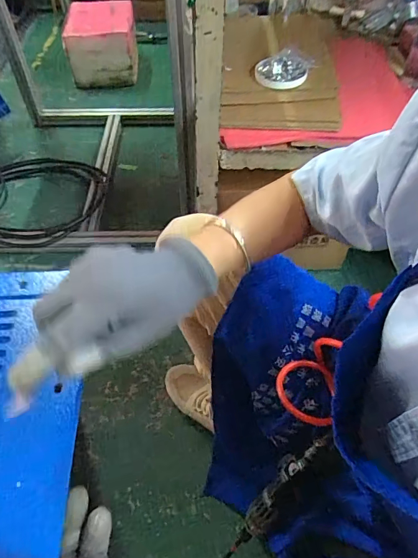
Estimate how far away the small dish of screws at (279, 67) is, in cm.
77.3
